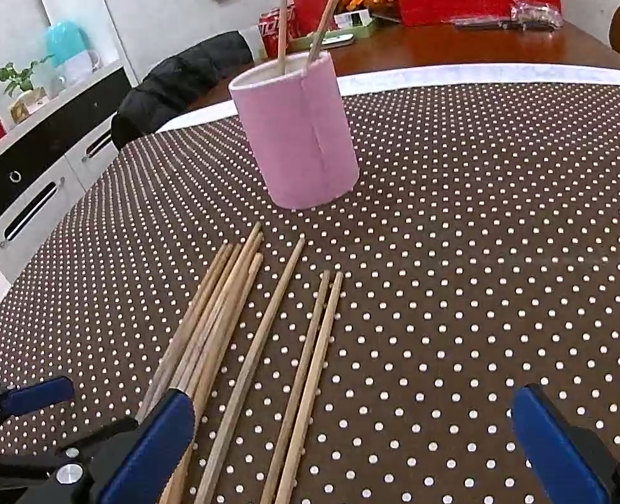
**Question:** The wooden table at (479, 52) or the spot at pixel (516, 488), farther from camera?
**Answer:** the wooden table at (479, 52)

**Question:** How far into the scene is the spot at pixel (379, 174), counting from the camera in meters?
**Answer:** 0.32 m

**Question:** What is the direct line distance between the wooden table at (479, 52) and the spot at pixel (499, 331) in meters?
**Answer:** 0.55 m

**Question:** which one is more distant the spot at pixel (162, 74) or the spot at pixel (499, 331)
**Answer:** the spot at pixel (162, 74)

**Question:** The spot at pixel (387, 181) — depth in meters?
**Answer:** 0.31 m

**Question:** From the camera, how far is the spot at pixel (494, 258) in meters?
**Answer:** 0.22 m

